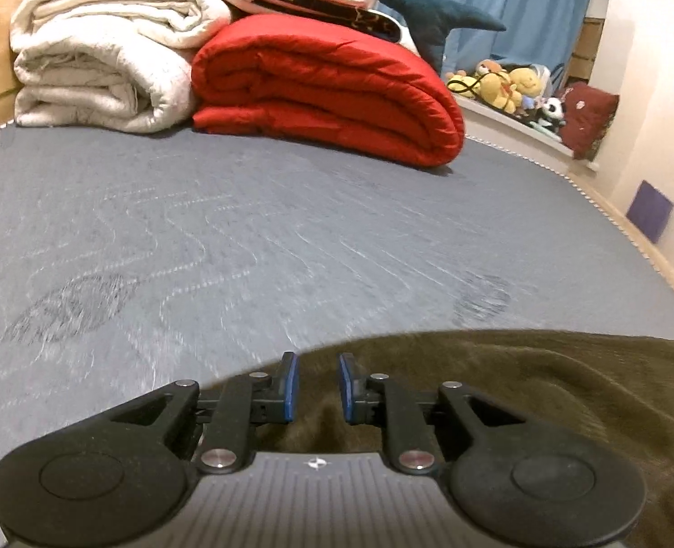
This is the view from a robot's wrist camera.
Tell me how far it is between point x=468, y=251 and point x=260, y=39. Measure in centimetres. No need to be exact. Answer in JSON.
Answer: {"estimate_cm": 51}
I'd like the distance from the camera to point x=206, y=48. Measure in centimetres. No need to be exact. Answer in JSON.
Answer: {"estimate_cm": 50}
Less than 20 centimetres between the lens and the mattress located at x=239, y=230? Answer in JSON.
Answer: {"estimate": false}
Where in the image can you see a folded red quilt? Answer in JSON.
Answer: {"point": [329, 86]}
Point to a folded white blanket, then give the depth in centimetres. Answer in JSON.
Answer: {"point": [99, 63], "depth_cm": 47}
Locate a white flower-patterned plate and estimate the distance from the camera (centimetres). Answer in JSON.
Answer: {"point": null, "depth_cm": null}
